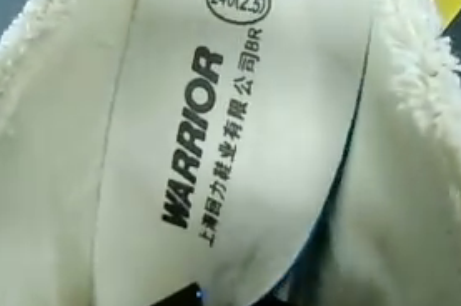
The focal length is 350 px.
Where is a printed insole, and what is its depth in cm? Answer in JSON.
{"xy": [248, 34], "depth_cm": 8.2}
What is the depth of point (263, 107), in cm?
8.5
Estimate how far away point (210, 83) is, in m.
0.087
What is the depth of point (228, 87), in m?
0.086
